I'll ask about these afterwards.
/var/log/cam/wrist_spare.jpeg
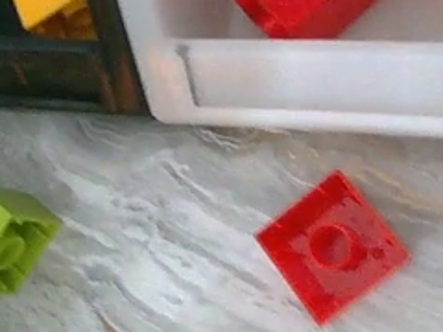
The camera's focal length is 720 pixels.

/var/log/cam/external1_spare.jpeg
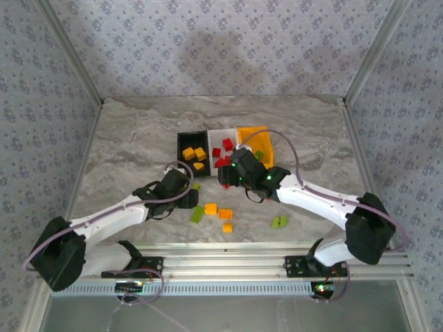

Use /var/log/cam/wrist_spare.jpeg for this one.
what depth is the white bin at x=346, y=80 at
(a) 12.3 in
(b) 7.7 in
b
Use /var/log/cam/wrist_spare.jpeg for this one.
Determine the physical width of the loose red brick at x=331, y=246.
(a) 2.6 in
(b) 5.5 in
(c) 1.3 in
c
